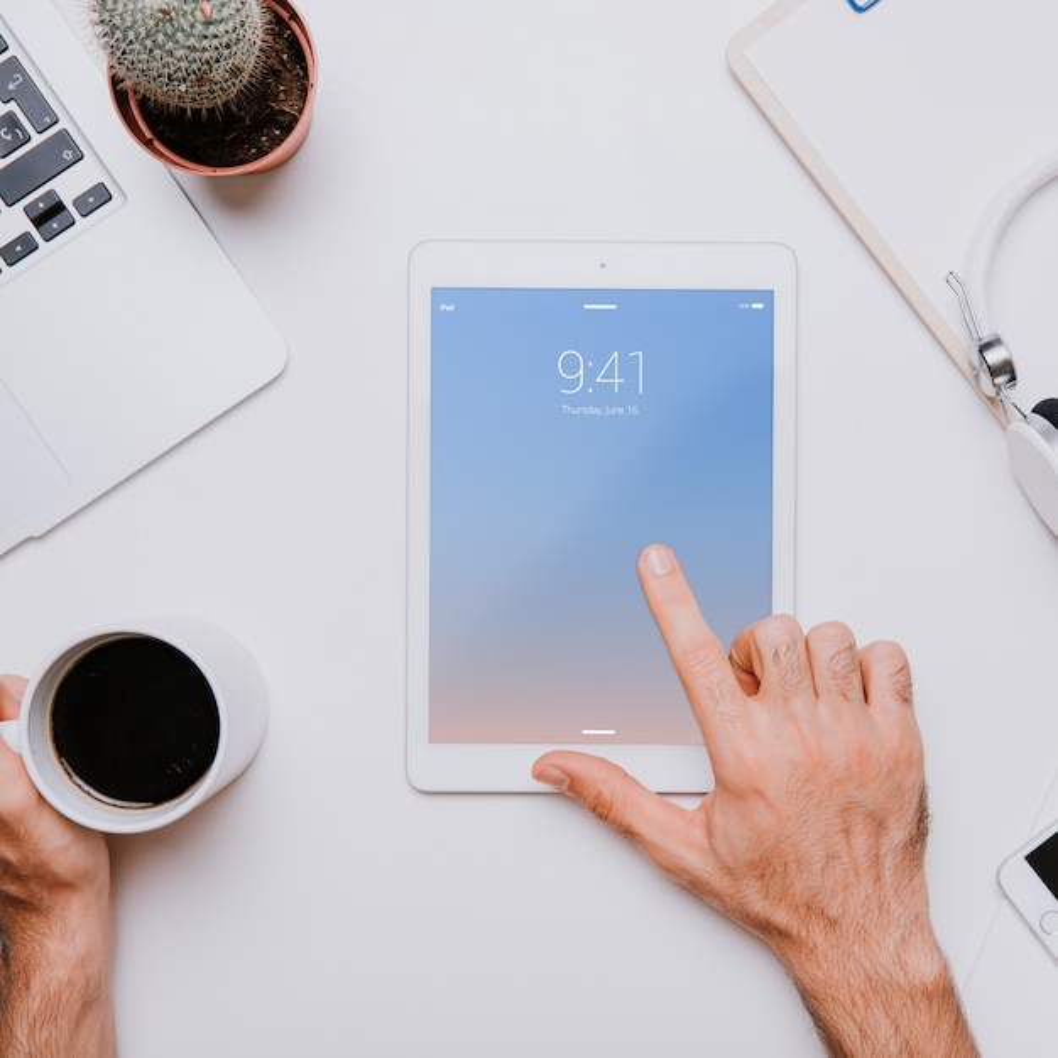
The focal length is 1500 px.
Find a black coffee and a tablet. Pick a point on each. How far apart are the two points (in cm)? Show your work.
Black coffee: pixel (136, 722), depth ≈ 60.8 cm
Tablet: pixel (580, 496), depth ≈ 65.5 cm
Difference across the image ≈ 20.5 cm
Depth difference = 65.5 − 60.8 = 4.7 cm
Straight-line distance = √(difference across the image² + depth difference²) = √(20.5² + 4.7²) = 21.0 cm
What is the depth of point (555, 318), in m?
0.656
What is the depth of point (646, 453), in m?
0.655
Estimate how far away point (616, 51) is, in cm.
65.5
